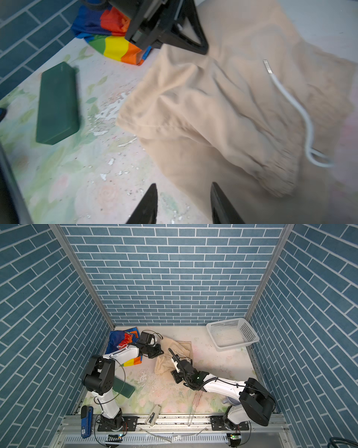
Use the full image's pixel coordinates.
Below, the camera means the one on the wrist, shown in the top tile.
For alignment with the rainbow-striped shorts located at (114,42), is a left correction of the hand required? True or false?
true
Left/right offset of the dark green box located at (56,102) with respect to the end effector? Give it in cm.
Roughly 26.8cm left for the dark green box located at (56,102).
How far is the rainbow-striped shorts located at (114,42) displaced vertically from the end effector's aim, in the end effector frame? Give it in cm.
Nudge it 10.0cm up.
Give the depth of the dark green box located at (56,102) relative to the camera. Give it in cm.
It's 27.4cm away.
